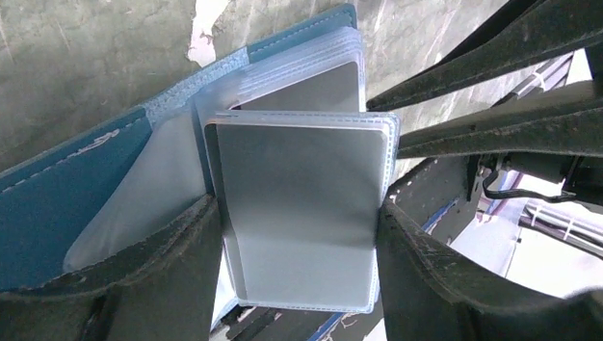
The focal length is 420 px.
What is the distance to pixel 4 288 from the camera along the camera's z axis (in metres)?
0.104

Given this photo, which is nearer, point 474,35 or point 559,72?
point 474,35

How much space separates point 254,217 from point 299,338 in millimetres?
131

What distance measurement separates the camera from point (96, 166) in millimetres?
114

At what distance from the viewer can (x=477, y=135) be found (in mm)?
113

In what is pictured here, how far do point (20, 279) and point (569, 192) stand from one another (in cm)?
43.1

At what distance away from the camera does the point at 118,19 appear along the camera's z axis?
4.26 inches

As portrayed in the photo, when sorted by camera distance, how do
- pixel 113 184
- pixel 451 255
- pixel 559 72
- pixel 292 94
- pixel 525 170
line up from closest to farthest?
pixel 451 255 < pixel 113 184 < pixel 292 94 < pixel 525 170 < pixel 559 72

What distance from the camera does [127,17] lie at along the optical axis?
11.0 centimetres

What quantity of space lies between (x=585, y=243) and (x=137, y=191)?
0.770m

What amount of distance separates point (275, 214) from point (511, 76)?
0.356 metres

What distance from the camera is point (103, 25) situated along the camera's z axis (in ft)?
0.348

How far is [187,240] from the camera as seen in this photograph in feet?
0.333

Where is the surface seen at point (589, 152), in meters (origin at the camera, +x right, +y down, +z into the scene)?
(0.071, -0.004, 0.099)

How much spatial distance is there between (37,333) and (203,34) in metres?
0.100

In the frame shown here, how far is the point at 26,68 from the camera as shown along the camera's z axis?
0.097m

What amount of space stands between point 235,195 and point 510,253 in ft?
2.592

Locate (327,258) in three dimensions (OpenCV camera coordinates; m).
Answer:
(0.010, 0.031, 0.149)

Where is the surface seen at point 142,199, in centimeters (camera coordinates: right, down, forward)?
(-4.7, 0.9, 12.4)

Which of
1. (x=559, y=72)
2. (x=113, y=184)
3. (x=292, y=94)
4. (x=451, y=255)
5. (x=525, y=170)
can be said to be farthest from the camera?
(x=559, y=72)

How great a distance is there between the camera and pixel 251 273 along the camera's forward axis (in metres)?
0.157

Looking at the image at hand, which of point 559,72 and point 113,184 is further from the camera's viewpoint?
point 559,72

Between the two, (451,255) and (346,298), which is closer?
(451,255)
